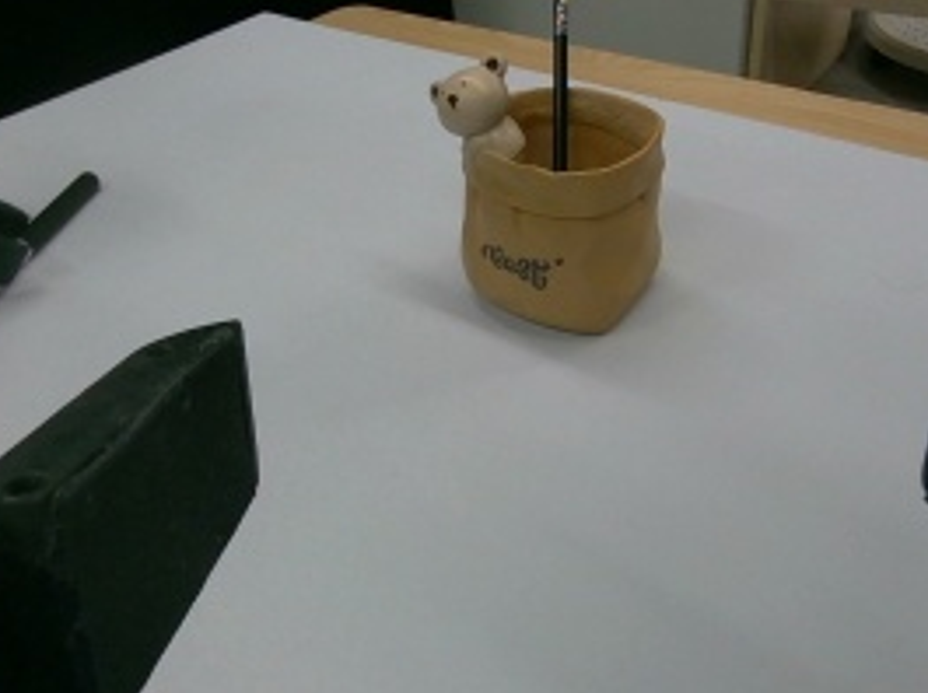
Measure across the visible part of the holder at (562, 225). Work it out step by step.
True span ≈ 7.4 cm
Edges: (467, 207), (656, 214)
Span in pixels = sqrt((656 - 467)^2 + (214 - 207)^2) = 189 px
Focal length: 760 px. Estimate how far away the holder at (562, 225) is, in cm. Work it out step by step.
Distance from the camera = focal length * true span / span in pixels = 760 * 7.4 / 189 = 29.8 cm
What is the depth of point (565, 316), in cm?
30.4
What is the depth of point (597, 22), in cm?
163.1
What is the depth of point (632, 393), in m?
0.29
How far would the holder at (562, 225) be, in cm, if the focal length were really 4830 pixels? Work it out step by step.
Distance from the camera = focal length * true span / span in pixels = 4830 * 7.4 / 189 = 189.1 cm
